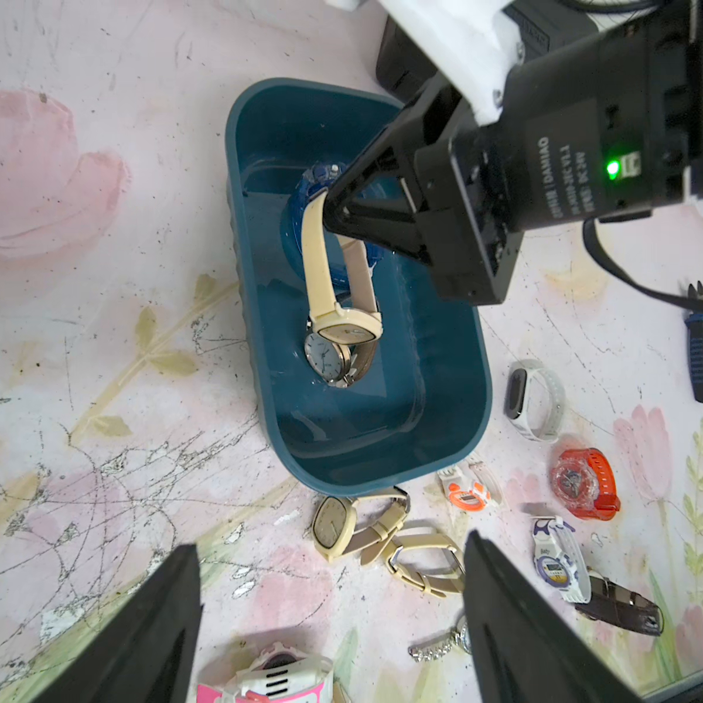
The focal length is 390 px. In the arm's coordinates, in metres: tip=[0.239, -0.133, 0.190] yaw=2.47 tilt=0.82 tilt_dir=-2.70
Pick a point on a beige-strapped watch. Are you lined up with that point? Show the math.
Beige-strapped watch: at (336, 516)
Where the gripper would land if lowered straight down: (216, 494)
Offset right in the picture ≈ 0.074 m
Offset up in the picture ≈ -0.014 m
Picture right, in the arm's axes = (cos(yaw), sin(yaw)) = (cos(2.47), sin(2.47)) = (-0.783, 0.622)
Picture up, in the arm's axes = (-sin(yaw), cos(yaw)) = (-0.622, -0.783)
Move = offset right * picture right + offset up * picture up = 0.074 * (-0.783, 0.622) + (-0.014) * (-0.622, -0.783) = (-0.049, 0.057) m
New position = tip + move = (0.239, -0.133) + (-0.049, 0.057) = (0.190, -0.076) m
Distance to move = sqrt((-0.049)^2 + 0.057^2) = 0.075 m
Lined up (within 0.02 m)? 0.075 >= 0.02, so no
